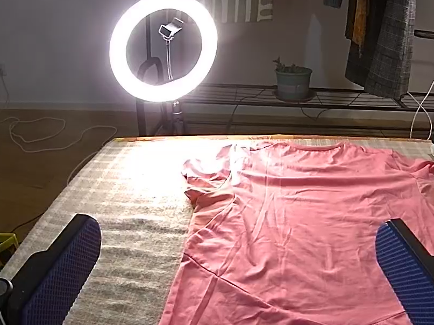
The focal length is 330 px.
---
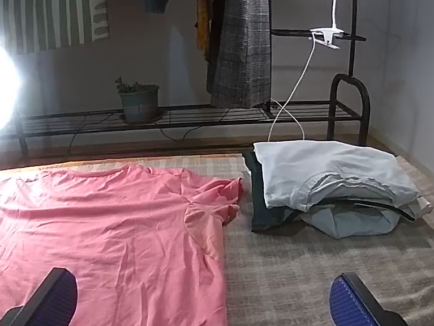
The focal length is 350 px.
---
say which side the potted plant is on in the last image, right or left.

left

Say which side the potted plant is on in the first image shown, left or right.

right

